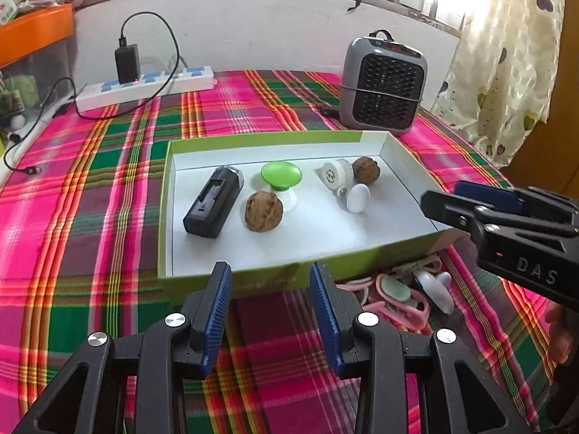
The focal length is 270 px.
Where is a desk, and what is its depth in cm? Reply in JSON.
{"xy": [54, 235], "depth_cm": 18.0}
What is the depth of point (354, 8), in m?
0.480
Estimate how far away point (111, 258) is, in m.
0.175
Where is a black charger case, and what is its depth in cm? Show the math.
Position in the image: (212, 205)
Endpoints: (199, 194), (231, 210)
Size in the image = √((231 - 199)² + (210 - 194)²) = 36 px
Actual size ≈ 2.8 cm
Depth = focal length × actual size / size in the image = 270 × 2.8 / 36 = 21.0 cm
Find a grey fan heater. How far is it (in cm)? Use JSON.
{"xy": [382, 84], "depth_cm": 29.4}
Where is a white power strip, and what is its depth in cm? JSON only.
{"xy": [144, 86], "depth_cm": 37.8}
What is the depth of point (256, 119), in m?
0.346
